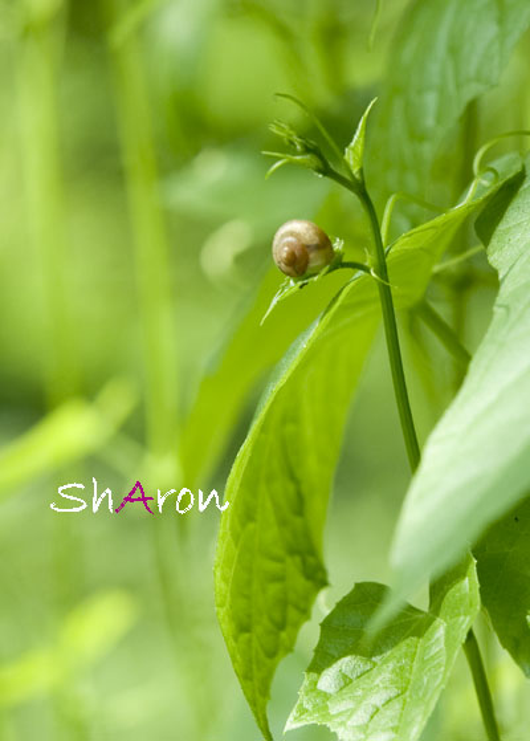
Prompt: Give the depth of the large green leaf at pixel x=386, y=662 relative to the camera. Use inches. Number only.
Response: 11.9

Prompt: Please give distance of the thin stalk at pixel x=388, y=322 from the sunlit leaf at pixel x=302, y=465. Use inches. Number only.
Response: 3.4

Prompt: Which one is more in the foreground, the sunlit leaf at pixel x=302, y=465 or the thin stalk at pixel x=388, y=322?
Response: thin stalk

